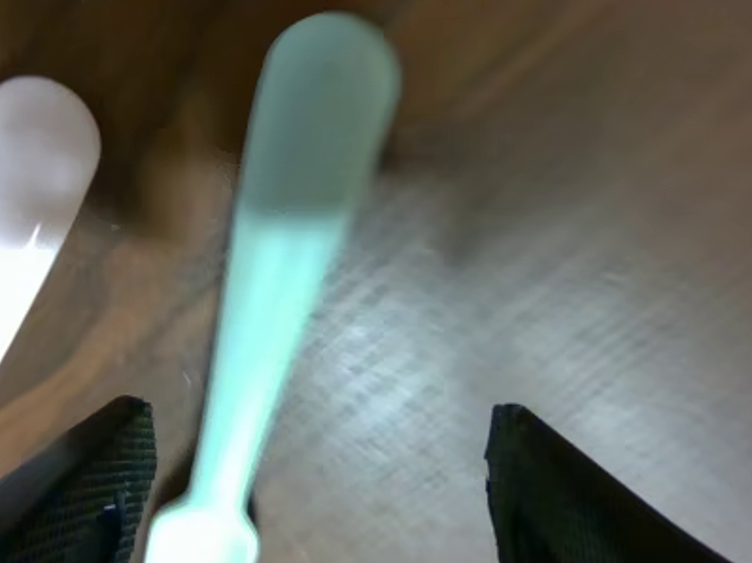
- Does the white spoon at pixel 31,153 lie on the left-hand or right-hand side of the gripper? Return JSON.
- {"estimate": "left"}
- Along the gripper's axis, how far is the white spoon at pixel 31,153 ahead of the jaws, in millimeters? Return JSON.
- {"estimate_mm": 37}
